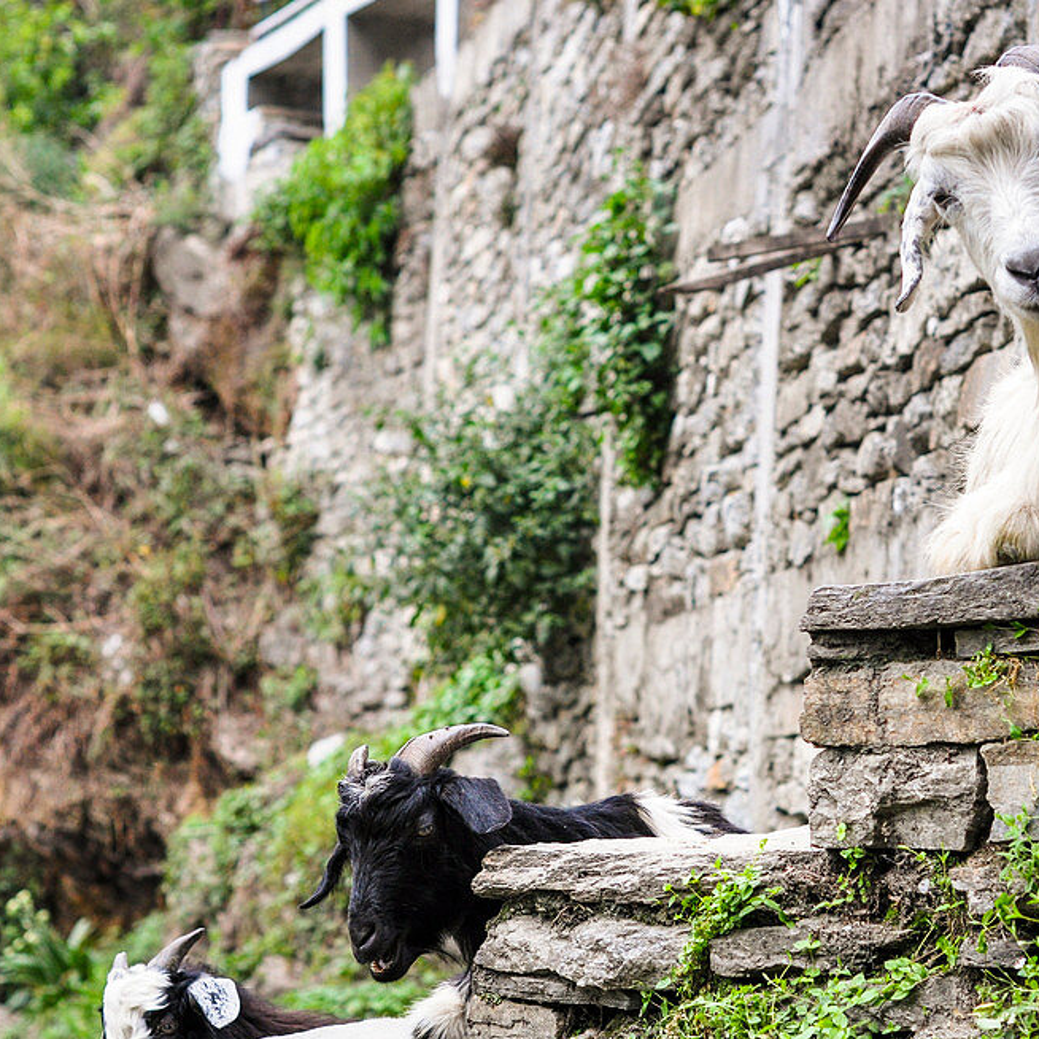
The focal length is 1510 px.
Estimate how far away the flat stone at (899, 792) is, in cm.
307.0
